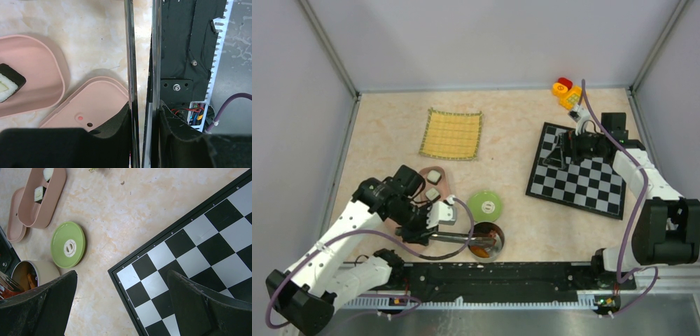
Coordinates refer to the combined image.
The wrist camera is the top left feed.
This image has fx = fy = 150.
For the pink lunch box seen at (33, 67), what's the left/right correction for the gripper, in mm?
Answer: left by 171 millimetres
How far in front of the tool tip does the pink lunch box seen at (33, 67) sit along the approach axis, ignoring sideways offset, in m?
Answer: around 0.085 metres
